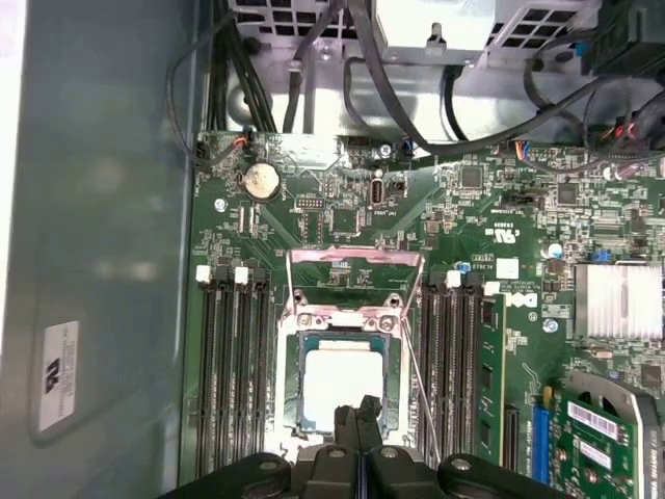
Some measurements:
[request] How much distance separates the camera from the spot at column 618, row 473?
[reply] 0.177 m
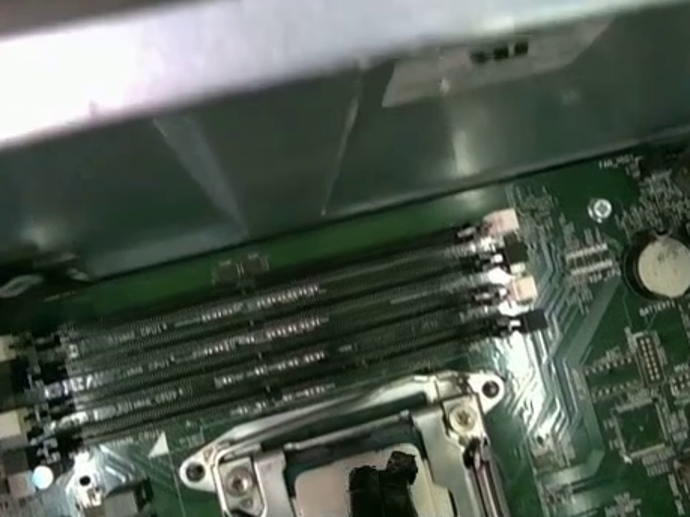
[request] How much distance separates the camera from the spot at column 544, row 105?
[reply] 0.115 m
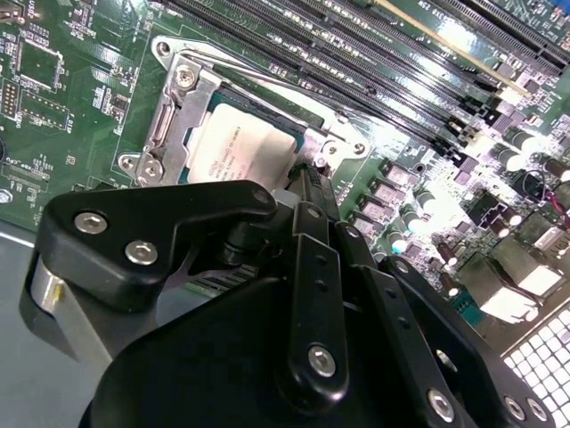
[request] How much distance separates the camera from the spot at column 190, row 211?
[reply] 0.092 m
